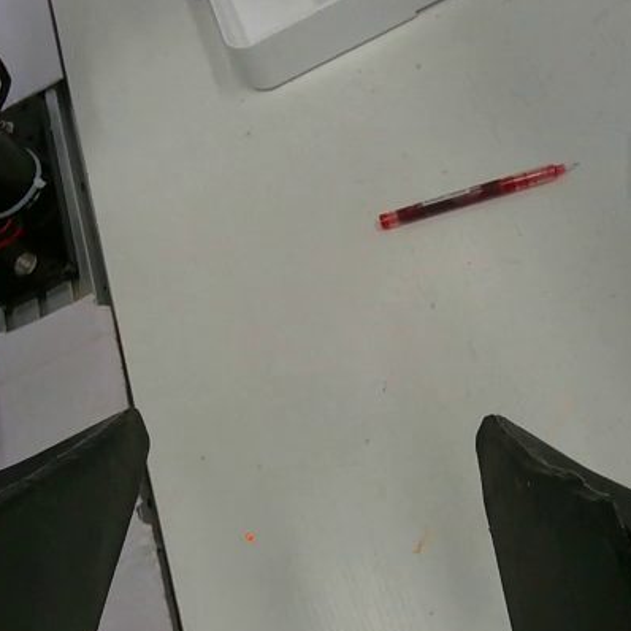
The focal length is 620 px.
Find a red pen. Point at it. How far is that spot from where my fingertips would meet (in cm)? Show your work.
Where the fingertips would meet: at (310, 428), depth ≈ 14.9 cm
Red pen: at (511, 184), depth ≈ 37.9 cm
Ahead = object depth - fingertip depth = 37.9 - 14.9 = 23.0 cm
Right of the fingertips ≈ 11.3 cm
Down from the fingertips ≈ -12.4 cm
Distance = √(ahead² + right² + down²) = √(23.0² + 11.3² + (-12.4)²) = 28.5 cm
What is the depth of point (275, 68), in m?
0.453
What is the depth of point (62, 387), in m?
0.428
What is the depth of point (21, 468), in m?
0.106
